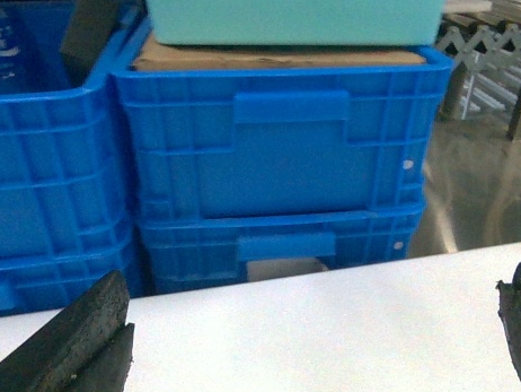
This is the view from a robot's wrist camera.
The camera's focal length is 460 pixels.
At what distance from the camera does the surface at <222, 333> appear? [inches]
Roughly 16 inches from the viewpoint.

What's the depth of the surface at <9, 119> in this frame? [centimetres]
Depth: 35 centimetres.

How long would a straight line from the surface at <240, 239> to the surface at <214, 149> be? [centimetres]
Best guess: 10 centimetres.

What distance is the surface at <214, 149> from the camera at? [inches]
Close to 17 inches.

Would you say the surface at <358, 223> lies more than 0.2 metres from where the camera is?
yes

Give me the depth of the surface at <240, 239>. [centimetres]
Around 48 centimetres.

